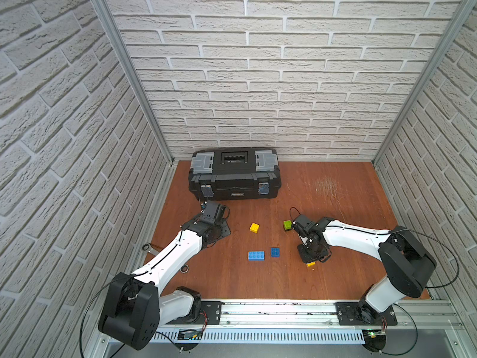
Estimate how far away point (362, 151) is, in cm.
122.6
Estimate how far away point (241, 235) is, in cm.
94.3
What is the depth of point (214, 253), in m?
0.895
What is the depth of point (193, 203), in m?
1.043
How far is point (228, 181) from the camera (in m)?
0.938
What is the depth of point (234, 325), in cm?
73.1
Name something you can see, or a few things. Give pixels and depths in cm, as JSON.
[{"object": "long blue lego brick", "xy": [253, 256], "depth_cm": 87.2}, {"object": "small blue lego brick", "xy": [275, 252], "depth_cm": 88.2}, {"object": "black plastic toolbox", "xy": [232, 174], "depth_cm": 93.4}, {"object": "aluminium base rail", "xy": [251, 315], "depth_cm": 77.4}]
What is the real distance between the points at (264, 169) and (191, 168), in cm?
32.0
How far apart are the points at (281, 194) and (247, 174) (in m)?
0.239
